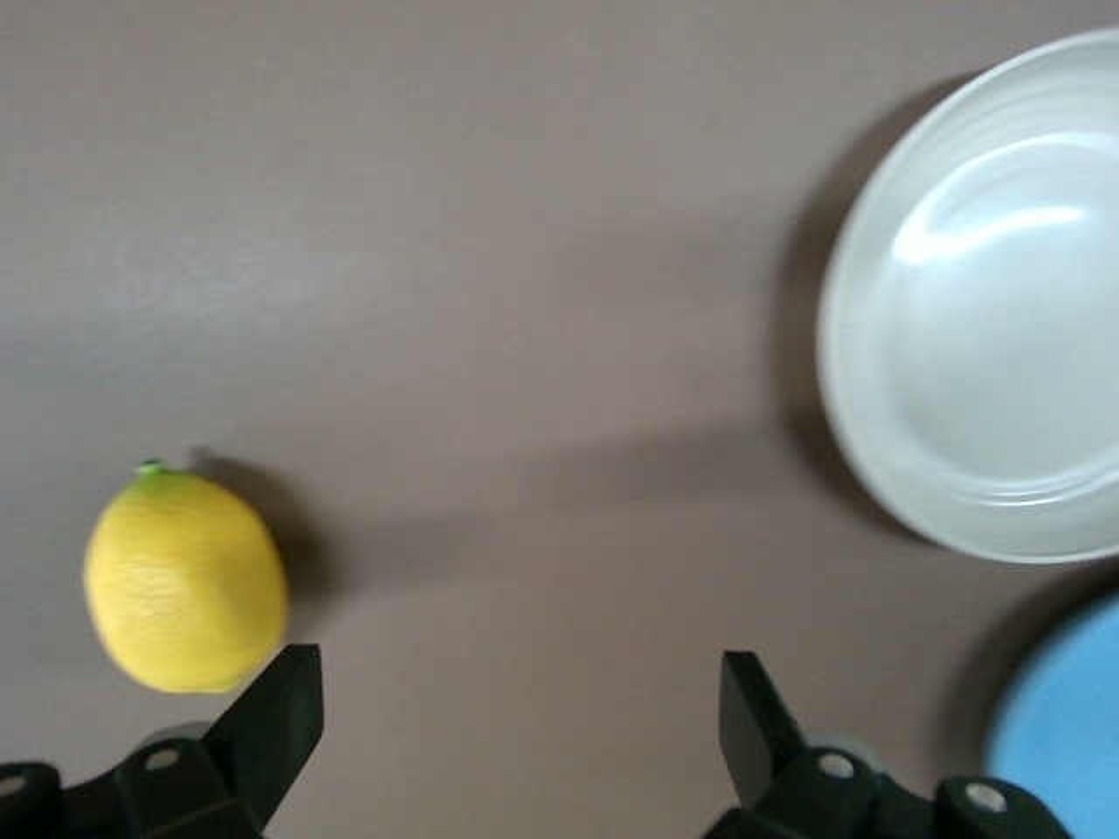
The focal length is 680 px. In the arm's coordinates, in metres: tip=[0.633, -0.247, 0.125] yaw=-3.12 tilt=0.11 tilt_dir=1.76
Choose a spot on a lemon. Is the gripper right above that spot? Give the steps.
Lemon: at (184, 572)
Going straight down, the gripper lands at: (535, 510)
Error right in the image ≈ -0.123 m
Error up in the image ≈ -0.001 m
Image right, in the arm's axes = (cos(yaw), sin(yaw)) = (cos(-3.12), sin(-3.12)) = (-1.000, -0.022)
Image up, in the arm's axes = (-sin(yaw), cos(yaw)) = (0.022, -1.000)
Move = error right × image right + error up × image up = -0.123 × (-1.000, -0.022) + (-0.001) × (0.022, -1.000) = (0.123, 0.004) m
New position = tip + move = (0.633, -0.247) + (0.123, 0.004) = (0.756, -0.243) m
Length of the move = √(0.123² + 0.004²) = 0.123 m
Lined up (within 0.02 m)? 0.123 ≥ 0.02, so no
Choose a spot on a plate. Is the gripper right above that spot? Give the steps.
Plate: at (969, 332)
Going straight down, the gripper lands at: (535, 510)
Error right in the image ≈ 0.178 m
Error up in the image ≈ 0.073 m
Image right, in the arm's axes = (cos(yaw), sin(yaw)) = (cos(-3.12), sin(-3.12)) = (-1.000, -0.022)
Image up, in the arm's axes = (-sin(yaw), cos(yaw)) = (0.022, -1.000)
Move = error right × image right + error up × image up = 0.178 × (-1.000, -0.022) + 0.073 × (0.022, -1.000) = (-0.176, -0.077) m
New position = tip + move = (0.633, -0.247) + (-0.176, -0.077) = (0.457, -0.324) m
Length of the move = √((-0.176)² + (-0.077)²) = 0.192 m
Lined up (within 0.02 m)? 0.192 ≥ 0.02, so no
